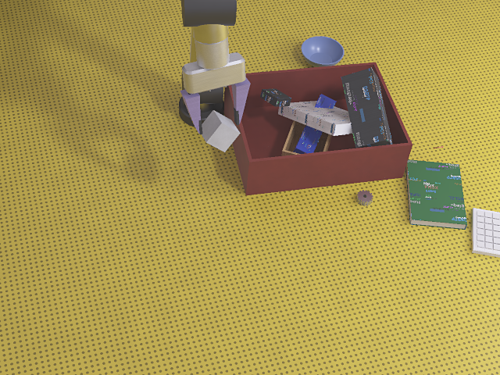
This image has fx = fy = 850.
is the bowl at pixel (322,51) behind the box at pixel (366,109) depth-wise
yes
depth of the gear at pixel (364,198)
2.04 m
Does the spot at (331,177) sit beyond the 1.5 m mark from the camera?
yes
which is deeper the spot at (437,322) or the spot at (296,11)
the spot at (296,11)
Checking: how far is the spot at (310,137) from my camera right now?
2.10 m
